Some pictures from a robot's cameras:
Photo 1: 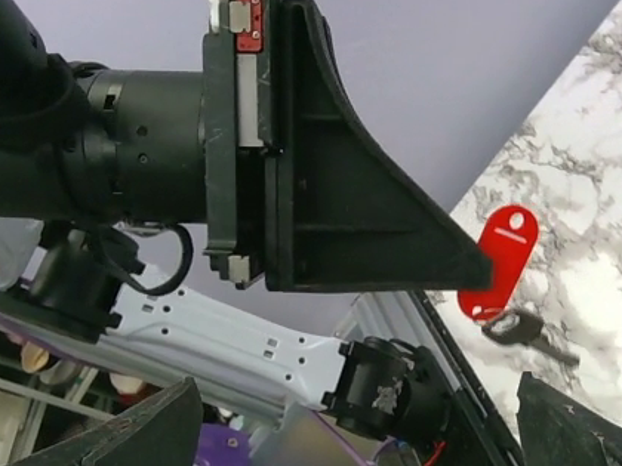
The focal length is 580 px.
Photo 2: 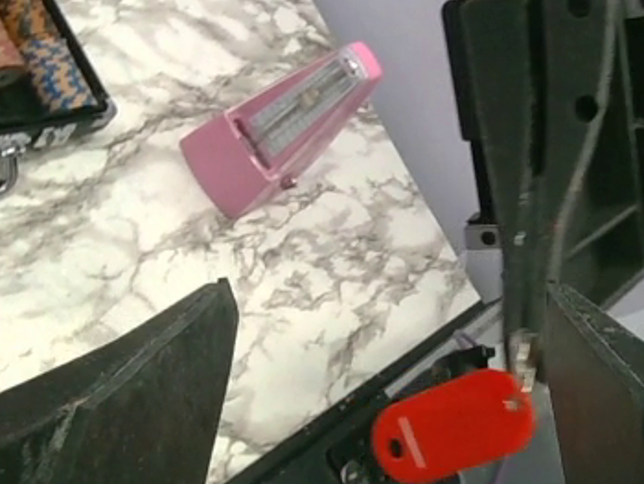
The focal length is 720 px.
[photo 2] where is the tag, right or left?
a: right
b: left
a: right
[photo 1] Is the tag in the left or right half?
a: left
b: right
b: right
